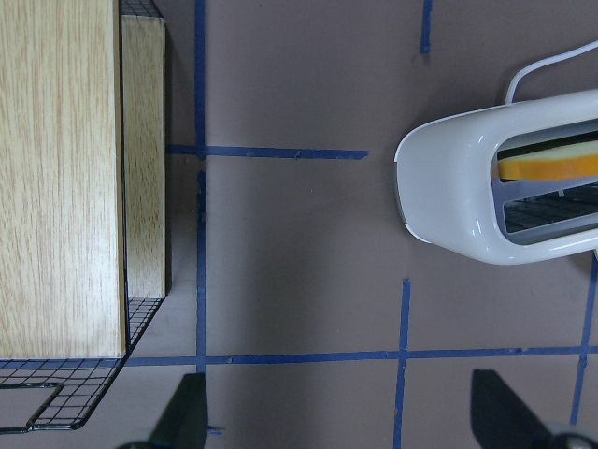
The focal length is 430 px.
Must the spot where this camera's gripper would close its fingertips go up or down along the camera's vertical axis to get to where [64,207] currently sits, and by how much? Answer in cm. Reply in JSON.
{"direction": "up", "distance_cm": 6.9}

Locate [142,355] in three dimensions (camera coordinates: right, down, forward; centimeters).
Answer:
(-18.2, 15.0, 49.0)

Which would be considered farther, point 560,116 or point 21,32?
point 560,116

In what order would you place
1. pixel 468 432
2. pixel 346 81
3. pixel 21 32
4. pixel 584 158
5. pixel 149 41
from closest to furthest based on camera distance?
1. pixel 21 32
2. pixel 584 158
3. pixel 149 41
4. pixel 346 81
5. pixel 468 432

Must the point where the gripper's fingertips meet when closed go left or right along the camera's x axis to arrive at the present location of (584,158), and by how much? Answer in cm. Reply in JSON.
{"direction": "right", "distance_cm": 18.7}

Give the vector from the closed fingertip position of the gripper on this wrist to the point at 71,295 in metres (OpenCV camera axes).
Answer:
(-0.170, -0.010, 0.135)

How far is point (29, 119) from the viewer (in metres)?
0.278

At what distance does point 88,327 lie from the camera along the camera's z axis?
0.983 feet

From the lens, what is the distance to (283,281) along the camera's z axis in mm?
498

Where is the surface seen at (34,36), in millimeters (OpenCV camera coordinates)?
(-170, -118, 272)

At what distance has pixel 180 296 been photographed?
486 mm

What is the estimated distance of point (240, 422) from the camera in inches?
20.33

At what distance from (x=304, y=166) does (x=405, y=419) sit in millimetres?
339

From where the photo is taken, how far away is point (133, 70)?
43.5 centimetres

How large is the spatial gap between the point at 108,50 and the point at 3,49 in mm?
65

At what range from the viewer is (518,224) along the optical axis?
0.365 m

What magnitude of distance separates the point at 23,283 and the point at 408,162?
354mm

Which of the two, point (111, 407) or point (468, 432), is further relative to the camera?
point (468, 432)

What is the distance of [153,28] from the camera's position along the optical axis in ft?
1.421

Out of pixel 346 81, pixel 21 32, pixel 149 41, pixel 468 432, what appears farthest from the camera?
pixel 468 432

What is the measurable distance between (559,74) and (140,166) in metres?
0.485

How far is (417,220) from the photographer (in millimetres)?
453

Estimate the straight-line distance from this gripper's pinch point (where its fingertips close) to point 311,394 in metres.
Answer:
0.391

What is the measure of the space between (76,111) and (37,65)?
0.118 ft

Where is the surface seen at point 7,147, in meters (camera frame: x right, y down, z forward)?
(-0.192, -0.049, 0.279)

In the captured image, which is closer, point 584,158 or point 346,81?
point 584,158

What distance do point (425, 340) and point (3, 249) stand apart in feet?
1.459
